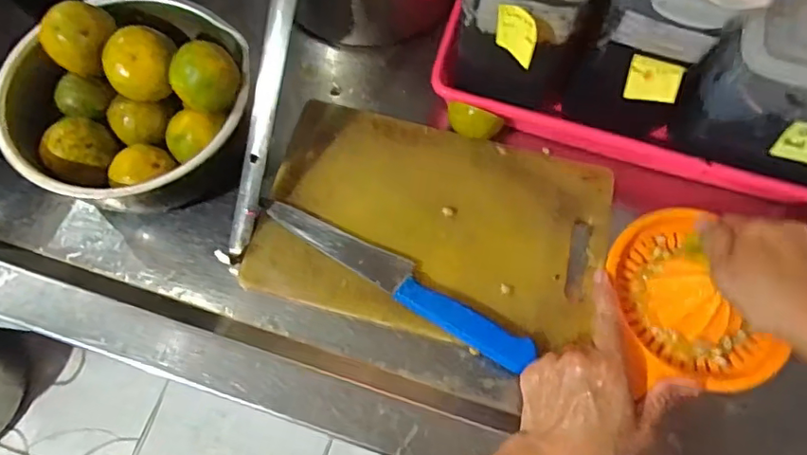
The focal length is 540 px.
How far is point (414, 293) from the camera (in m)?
0.433
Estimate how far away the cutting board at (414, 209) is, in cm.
46.8
